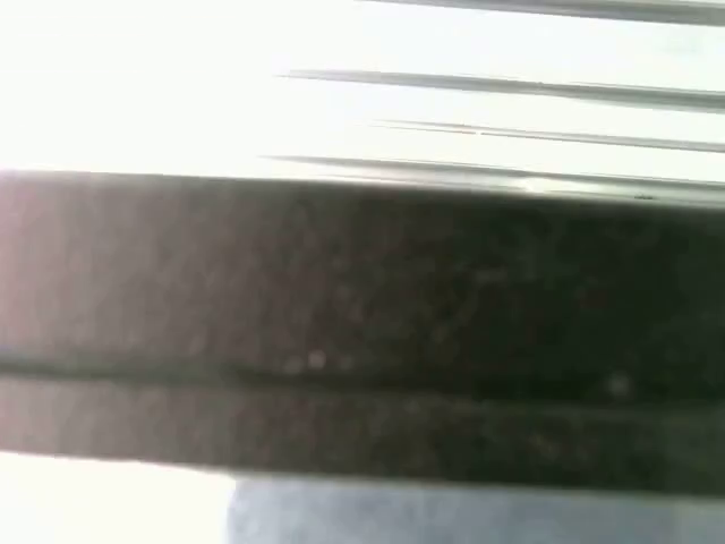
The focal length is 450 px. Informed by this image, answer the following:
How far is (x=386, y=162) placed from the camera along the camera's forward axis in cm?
19.5

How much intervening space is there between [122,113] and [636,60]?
0.742 ft

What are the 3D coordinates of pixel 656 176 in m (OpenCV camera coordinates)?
(0.129, -0.044, 0.194)

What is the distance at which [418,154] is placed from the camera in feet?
0.641

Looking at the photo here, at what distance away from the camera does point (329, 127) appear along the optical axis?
19.6 cm

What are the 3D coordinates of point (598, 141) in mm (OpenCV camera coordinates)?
(104, -59, 195)

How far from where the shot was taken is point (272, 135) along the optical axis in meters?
0.196

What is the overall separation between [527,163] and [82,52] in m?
0.201

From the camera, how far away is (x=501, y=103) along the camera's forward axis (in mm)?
195

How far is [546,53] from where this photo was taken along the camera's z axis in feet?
0.639

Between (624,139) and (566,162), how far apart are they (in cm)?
2.7

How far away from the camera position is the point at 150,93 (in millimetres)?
196

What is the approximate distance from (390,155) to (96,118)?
0.130 m

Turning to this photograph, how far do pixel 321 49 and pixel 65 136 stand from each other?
119 mm

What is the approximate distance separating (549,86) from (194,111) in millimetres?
156

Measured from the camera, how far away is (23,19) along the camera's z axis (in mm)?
196

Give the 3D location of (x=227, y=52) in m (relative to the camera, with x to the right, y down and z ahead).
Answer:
(-0.058, -0.098, 0.195)

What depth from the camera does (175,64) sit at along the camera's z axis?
19.5 centimetres
